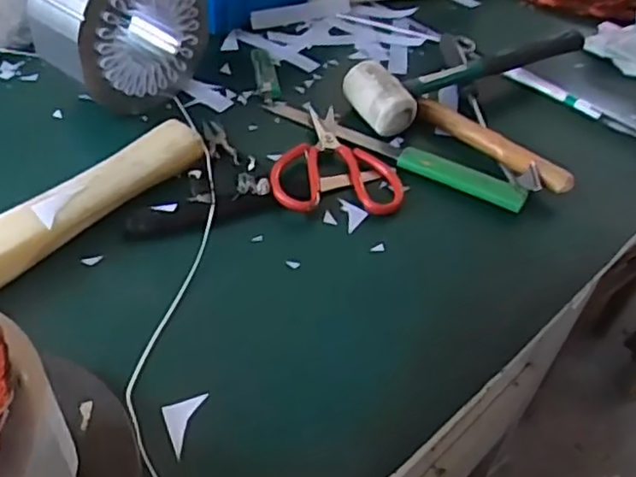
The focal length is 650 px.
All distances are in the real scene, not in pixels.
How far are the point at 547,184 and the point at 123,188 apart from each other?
0.352 metres

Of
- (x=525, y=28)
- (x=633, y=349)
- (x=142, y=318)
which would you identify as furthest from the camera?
(x=633, y=349)

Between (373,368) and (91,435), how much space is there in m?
0.189

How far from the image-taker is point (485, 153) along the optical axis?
0.602m

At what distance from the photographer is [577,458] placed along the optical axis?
1235 millimetres

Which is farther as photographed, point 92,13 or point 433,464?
point 433,464

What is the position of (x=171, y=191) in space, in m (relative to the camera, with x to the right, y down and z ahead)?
(-0.121, -0.038, 0.539)

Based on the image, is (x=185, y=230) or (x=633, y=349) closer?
(x=185, y=230)

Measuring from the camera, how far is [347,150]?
59.7cm

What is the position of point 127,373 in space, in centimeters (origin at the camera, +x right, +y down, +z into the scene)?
(-12.5, 8.8, 42.8)

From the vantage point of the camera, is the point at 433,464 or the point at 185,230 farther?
the point at 433,464

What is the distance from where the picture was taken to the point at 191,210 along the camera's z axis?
0.521 metres

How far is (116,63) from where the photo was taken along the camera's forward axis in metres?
0.569

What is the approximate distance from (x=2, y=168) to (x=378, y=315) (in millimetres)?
358

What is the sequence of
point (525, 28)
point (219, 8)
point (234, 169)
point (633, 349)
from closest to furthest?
point (234, 169) → point (219, 8) → point (525, 28) → point (633, 349)

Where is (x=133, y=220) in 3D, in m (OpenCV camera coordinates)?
(-0.145, -0.014, 0.513)

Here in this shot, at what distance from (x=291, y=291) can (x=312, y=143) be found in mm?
169

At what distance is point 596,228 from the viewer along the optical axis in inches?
22.37

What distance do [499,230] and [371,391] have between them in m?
0.198

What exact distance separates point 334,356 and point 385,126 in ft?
0.790

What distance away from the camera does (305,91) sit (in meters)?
0.664

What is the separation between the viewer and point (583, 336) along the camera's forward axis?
3.975 feet

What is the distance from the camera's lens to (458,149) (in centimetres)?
62.4
